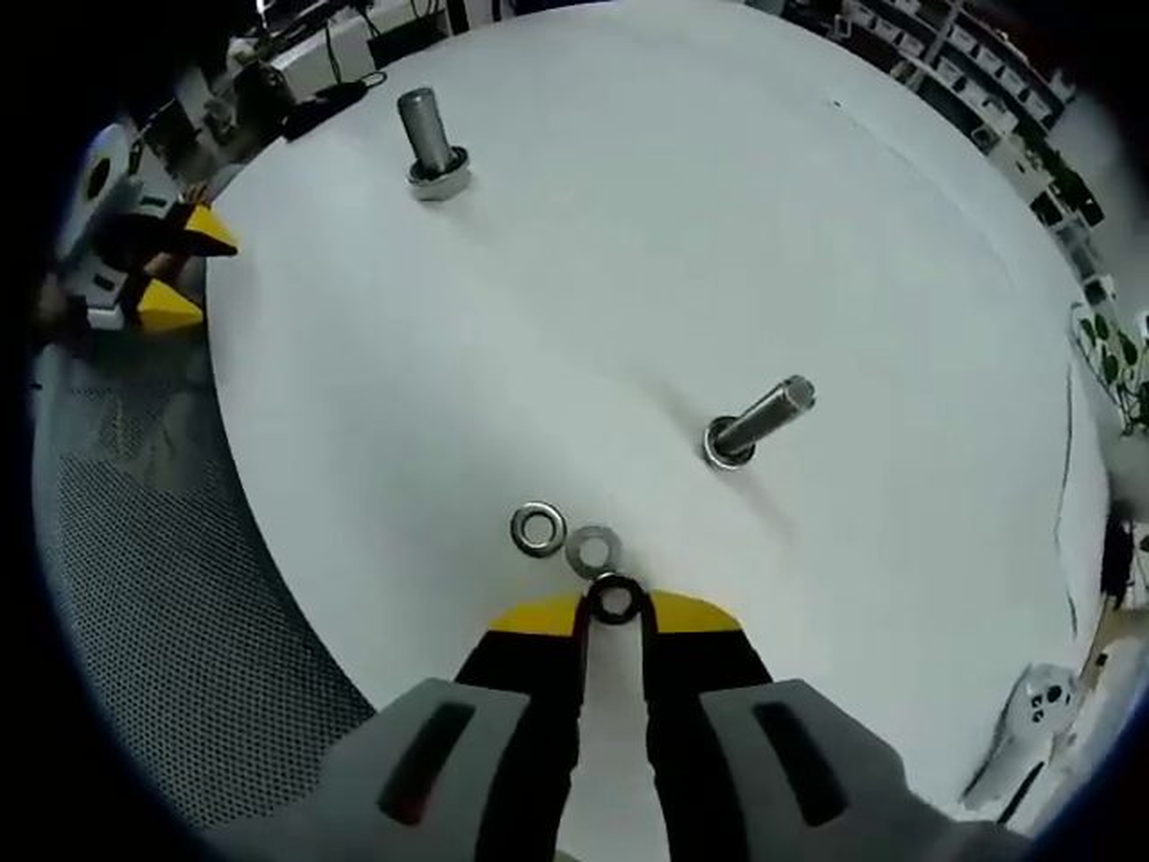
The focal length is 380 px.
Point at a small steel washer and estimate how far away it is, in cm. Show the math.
Pixel: (532, 510)
Opposite edges: (517, 509), (557, 548)
Size in the image = √((557 − 517)² + (548 − 509)²) = 56 px
Real size ≈ 2.0 cm
Distance from the camera = focal length × real size / size in the image = 380 × 2.0 / 56 = 13.6 cm
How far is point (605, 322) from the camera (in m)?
0.151
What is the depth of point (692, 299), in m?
0.154
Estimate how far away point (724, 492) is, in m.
0.133
